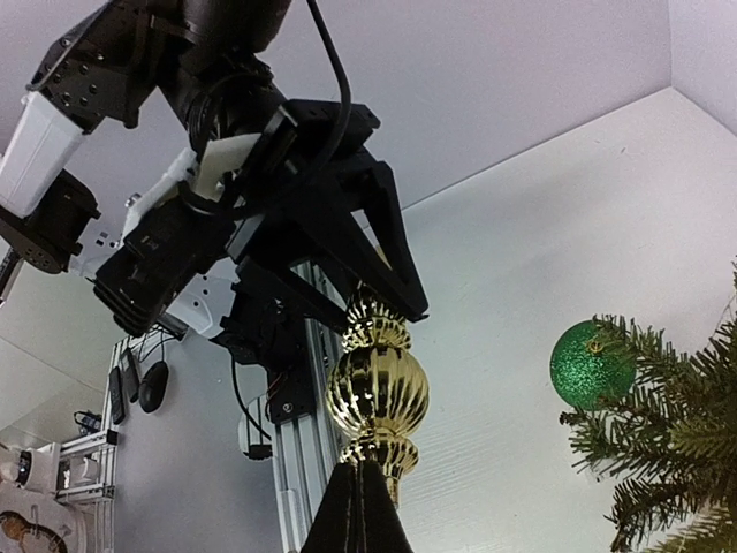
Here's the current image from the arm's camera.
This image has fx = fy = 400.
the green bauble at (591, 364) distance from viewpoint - 0.26 m
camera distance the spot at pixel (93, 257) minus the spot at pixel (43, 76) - 0.18 m
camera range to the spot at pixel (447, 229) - 0.57 m
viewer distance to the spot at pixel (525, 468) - 0.35 m
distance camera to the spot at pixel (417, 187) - 0.62 m
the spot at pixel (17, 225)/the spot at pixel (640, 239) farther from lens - the spot at pixel (640, 239)
